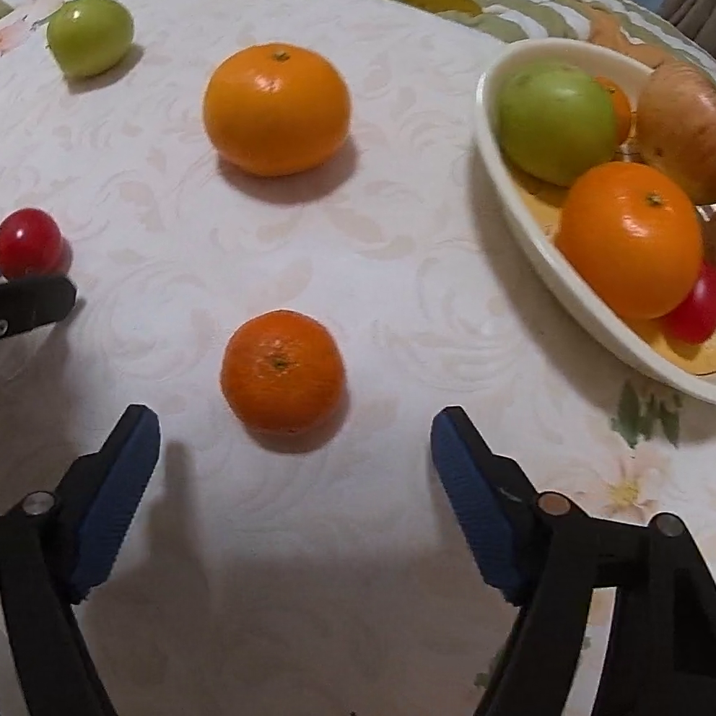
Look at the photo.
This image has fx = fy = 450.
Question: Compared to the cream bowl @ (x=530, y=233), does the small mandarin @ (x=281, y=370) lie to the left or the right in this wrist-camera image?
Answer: Left.

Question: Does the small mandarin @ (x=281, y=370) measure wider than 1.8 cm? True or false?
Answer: True.

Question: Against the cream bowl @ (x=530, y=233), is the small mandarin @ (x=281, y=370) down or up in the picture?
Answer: Down.

